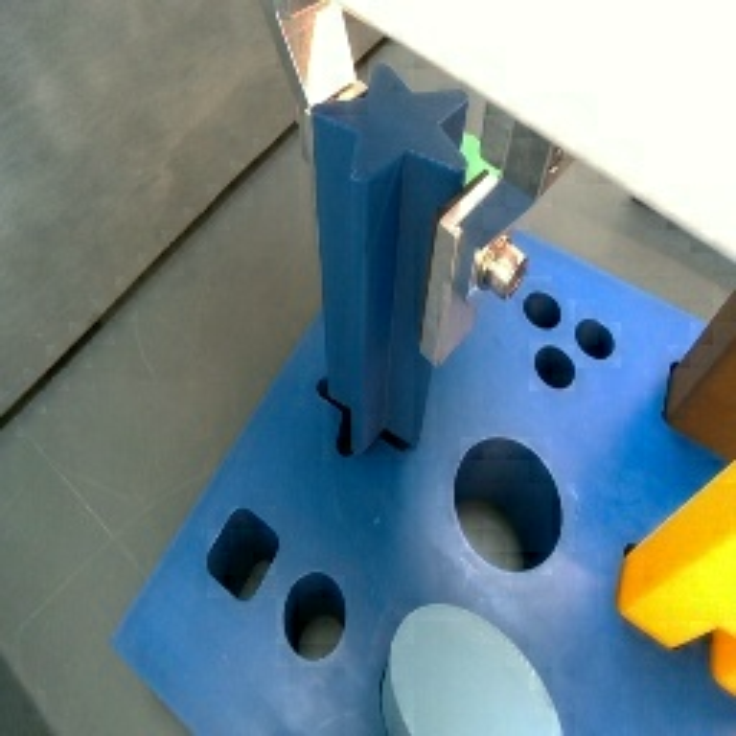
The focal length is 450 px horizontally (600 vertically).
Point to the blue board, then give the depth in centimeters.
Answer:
(205, 493), 18.3 centimeters

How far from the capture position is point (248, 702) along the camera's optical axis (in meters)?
0.15

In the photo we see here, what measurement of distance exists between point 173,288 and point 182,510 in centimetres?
12.0

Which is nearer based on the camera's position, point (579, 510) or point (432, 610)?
point (432, 610)

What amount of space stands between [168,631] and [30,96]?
24.6 centimetres

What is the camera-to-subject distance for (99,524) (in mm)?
227

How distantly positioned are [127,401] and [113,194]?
0.341ft

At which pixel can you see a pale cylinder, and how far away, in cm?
[475, 688], 10.5 cm

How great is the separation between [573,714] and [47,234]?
316 millimetres

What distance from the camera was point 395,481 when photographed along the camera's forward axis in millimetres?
184

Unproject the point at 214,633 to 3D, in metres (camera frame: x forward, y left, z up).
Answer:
(0.158, 0.051, -0.070)

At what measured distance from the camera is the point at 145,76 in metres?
0.30

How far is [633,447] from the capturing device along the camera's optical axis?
7.54 inches

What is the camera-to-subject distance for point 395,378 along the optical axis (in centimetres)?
16.5

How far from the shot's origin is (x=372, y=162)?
112 mm

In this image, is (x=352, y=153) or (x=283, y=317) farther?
(x=283, y=317)

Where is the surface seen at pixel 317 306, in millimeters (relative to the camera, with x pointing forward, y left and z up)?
(291, 27, 32)

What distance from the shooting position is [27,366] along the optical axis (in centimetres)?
25.6
